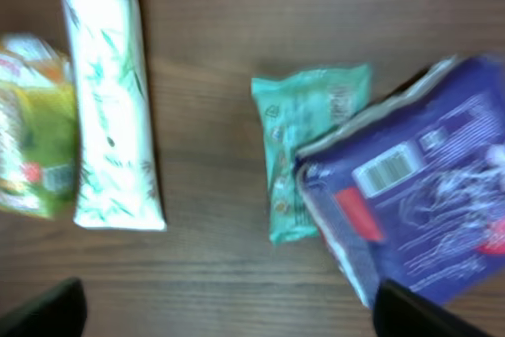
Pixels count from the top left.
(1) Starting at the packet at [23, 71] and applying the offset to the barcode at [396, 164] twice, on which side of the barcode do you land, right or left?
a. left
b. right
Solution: b
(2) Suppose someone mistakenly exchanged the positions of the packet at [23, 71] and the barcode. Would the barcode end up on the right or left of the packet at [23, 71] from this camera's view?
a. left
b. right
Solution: a
